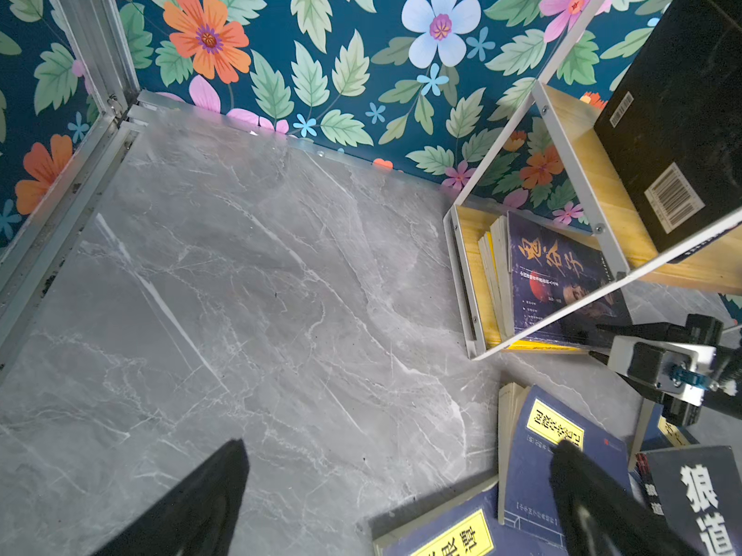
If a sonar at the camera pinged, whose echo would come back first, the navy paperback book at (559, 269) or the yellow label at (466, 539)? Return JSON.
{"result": "the yellow label"}
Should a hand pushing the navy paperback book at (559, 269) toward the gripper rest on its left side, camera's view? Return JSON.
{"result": "no"}
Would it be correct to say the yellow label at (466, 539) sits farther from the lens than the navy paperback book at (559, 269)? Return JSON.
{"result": "no"}
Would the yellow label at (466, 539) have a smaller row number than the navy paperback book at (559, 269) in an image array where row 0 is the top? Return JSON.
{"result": "no"}
